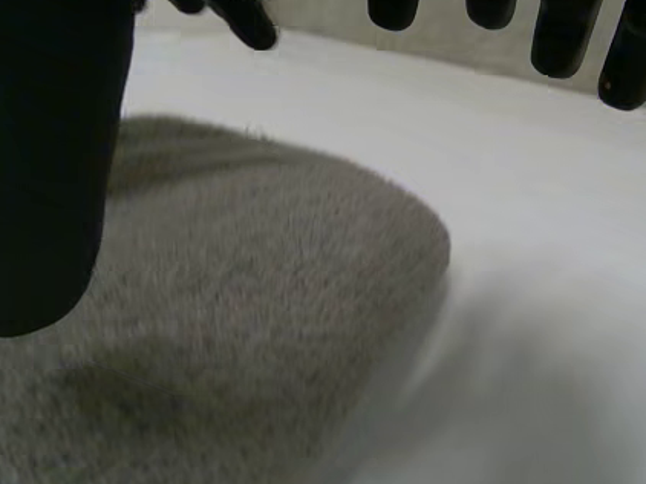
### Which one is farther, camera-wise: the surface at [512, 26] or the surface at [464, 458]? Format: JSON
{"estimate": "surface at [512, 26]"}

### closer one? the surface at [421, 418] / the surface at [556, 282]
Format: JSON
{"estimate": "surface at [421, 418]"}

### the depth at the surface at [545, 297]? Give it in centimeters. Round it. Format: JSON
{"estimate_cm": 26}

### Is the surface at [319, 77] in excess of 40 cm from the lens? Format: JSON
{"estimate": true}

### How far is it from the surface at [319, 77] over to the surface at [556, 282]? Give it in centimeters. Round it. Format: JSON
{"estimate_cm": 41}

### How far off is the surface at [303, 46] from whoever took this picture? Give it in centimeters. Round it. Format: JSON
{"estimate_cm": 78}

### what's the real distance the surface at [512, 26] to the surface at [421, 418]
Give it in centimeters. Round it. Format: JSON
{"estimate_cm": 59}

